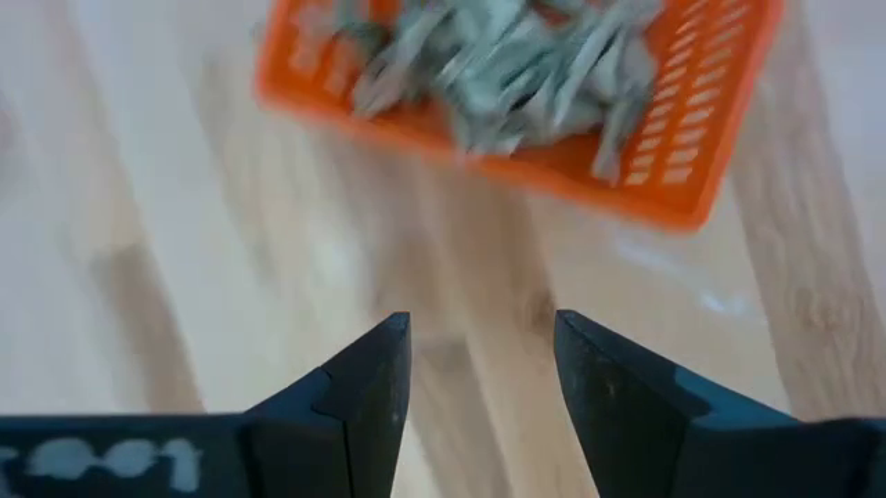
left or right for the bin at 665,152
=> right
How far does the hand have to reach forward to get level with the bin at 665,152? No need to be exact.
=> approx. 7 centimeters
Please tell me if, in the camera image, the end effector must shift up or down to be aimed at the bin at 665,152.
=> up
